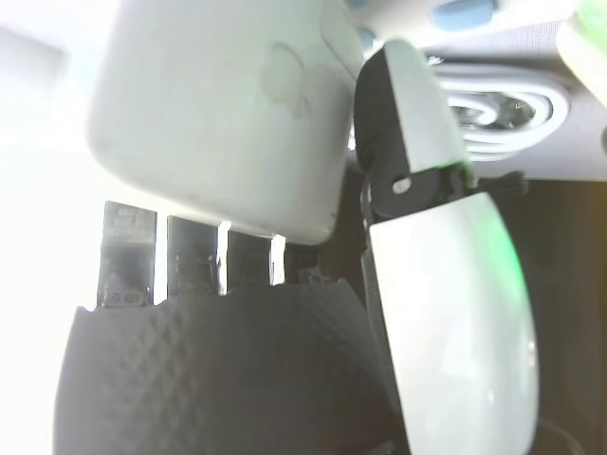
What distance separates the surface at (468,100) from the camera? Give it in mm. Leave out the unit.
165
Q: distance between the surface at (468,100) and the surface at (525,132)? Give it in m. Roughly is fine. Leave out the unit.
0.05
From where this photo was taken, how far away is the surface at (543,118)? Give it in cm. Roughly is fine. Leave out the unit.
17
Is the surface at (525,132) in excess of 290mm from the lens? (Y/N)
N.
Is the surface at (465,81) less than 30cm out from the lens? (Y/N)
Y.
